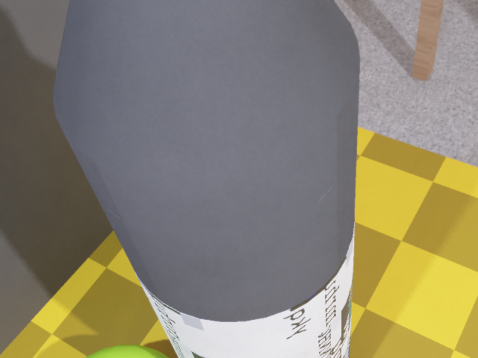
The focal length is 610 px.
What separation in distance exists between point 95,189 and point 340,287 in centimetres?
10.2

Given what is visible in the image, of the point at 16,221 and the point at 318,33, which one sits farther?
the point at 16,221

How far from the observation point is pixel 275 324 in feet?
0.698

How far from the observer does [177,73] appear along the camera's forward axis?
137 millimetres

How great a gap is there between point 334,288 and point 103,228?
237mm

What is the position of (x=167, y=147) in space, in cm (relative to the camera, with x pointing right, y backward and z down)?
(-1.7, -14.5, -0.8)

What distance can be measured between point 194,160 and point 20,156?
217mm

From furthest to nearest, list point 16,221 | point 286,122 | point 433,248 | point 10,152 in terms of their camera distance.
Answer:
point 433,248 → point 16,221 → point 10,152 → point 286,122

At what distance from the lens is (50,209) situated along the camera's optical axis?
369mm

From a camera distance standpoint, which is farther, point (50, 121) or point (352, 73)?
point (50, 121)

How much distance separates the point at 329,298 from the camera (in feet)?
0.734

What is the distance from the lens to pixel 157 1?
0.430 ft

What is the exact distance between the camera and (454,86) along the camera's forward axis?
163.3 cm

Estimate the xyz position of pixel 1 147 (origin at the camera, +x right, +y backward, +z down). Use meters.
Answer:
(-0.124, -0.320, -0.017)

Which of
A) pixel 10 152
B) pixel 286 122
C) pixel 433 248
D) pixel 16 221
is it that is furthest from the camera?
pixel 433 248

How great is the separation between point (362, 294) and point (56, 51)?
8.99 inches

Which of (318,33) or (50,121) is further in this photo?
(50,121)

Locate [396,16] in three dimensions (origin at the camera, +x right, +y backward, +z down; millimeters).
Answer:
(474, -1845, -492)

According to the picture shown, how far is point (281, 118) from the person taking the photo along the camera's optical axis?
146mm

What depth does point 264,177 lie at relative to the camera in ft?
0.496

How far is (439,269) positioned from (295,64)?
274 millimetres

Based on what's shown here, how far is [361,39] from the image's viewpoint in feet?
5.904

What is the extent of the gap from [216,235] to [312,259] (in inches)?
1.62
